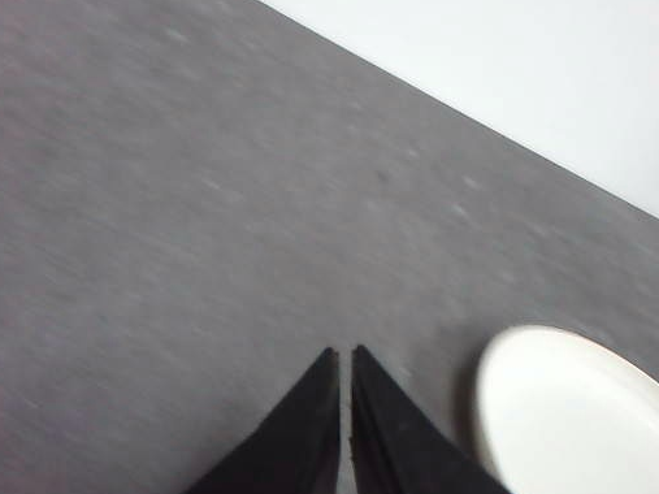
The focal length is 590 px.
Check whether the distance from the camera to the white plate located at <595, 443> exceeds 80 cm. No
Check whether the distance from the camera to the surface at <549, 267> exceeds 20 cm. Yes
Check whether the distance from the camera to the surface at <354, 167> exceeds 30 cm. Yes
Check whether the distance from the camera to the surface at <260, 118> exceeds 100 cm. No
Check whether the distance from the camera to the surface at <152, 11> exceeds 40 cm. Yes
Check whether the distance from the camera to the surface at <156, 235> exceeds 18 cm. Yes
